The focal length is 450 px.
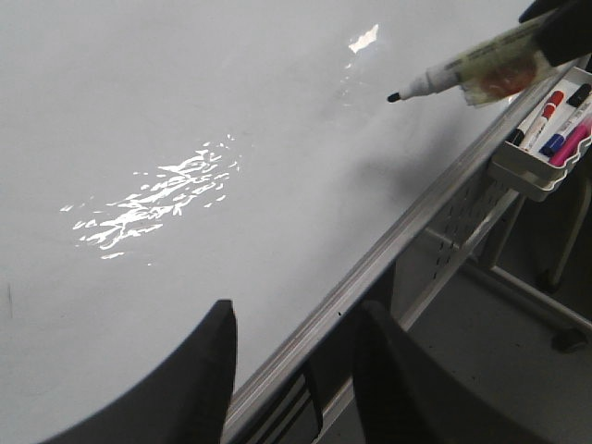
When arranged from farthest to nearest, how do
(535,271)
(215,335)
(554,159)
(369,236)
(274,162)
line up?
(535,271) > (554,159) > (369,236) > (274,162) > (215,335)

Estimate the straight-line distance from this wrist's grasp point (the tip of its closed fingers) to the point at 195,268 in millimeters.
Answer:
166

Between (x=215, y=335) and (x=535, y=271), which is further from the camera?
(x=535, y=271)

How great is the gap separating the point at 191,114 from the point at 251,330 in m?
0.138

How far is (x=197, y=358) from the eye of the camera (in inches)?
3.40

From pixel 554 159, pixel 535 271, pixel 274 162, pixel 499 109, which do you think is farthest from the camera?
pixel 535 271

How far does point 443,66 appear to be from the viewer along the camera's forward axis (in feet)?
0.811

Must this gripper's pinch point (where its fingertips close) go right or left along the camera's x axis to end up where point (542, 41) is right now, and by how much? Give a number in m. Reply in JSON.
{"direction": "right", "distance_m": 0.121}

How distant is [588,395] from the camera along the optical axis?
102.2 centimetres

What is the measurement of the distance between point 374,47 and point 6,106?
9.53 inches

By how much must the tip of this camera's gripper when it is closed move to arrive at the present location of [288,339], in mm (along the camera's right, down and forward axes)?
(-5, 56, 183)

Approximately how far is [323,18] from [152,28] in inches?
4.75

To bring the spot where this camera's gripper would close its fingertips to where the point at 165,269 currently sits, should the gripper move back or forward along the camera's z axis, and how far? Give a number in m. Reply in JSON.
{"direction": "forward", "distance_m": 0.146}

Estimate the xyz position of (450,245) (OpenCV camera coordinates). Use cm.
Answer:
(23.7, 6.5, 70.7)

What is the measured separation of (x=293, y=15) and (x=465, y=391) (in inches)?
11.14

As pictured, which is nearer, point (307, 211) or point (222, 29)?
point (222, 29)

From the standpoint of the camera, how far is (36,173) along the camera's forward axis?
0.231 meters

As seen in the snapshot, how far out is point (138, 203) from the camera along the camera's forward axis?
0.256 metres

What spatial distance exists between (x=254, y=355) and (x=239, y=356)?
11mm

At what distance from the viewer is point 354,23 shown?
13.15 inches

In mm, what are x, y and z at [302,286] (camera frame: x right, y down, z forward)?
(4, 56, 306)

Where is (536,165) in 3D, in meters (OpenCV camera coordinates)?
(0.295, -0.047, 0.565)

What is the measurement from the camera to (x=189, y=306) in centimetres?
26.8

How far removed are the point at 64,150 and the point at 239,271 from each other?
0.390 feet

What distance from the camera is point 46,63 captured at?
234 millimetres

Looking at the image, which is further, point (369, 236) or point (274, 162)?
point (369, 236)

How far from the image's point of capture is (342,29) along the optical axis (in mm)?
328
